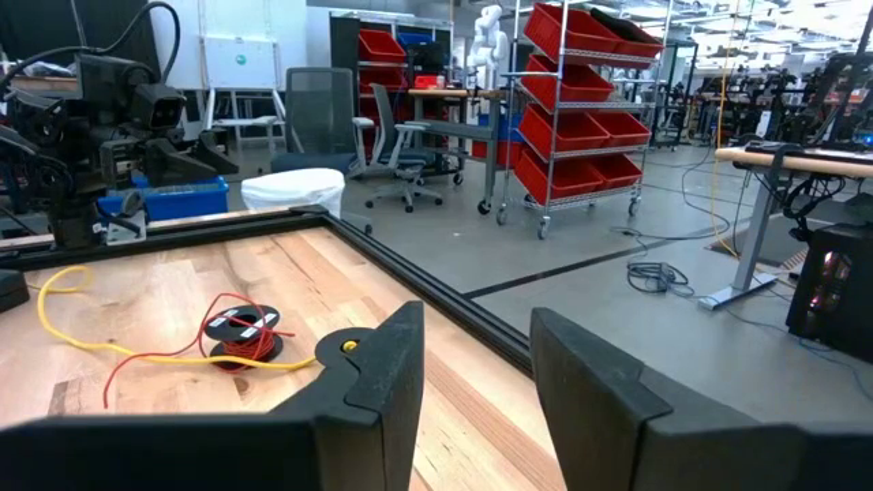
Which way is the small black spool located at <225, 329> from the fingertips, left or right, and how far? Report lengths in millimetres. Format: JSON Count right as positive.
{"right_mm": -208}
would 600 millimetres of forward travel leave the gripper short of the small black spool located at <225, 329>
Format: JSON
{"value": false}
